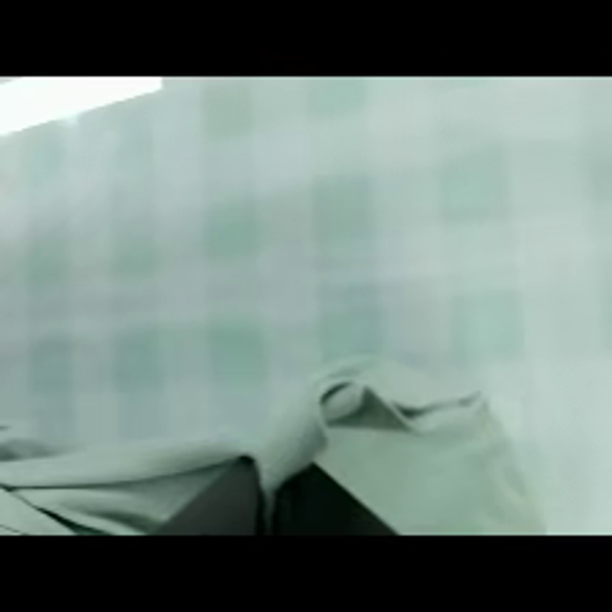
distance from camera to point (184, 411)? A rough figure will do. Reply in plain English. -> 41 cm from the camera.
Camera-to-point (356, 154) range? A rough figure will do. Reply in plain English. -> Approximately 39 cm.
How far back from the lens is point (230, 301)? A rough figure will do. Reply in plain English. -> Somewhere near 41 cm.
